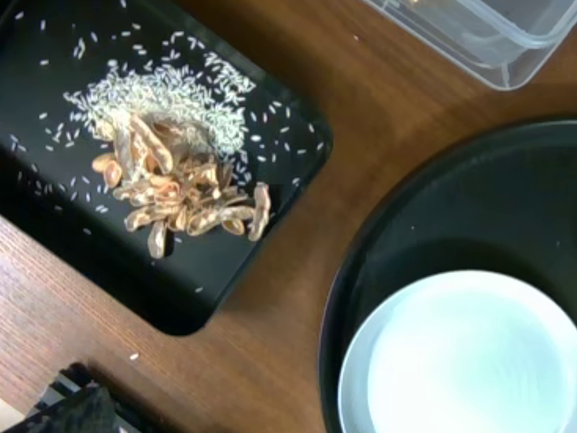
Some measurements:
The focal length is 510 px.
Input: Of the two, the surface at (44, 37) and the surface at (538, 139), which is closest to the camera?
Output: the surface at (538, 139)
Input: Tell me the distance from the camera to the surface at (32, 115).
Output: around 41.7 cm
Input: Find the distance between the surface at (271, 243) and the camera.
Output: around 39.4 cm
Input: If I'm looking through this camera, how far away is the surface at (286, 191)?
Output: around 38.8 cm
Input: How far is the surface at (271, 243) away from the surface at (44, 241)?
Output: around 16.2 cm
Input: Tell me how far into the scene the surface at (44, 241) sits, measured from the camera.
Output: around 39.9 cm
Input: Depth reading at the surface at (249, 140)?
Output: around 39.0 cm
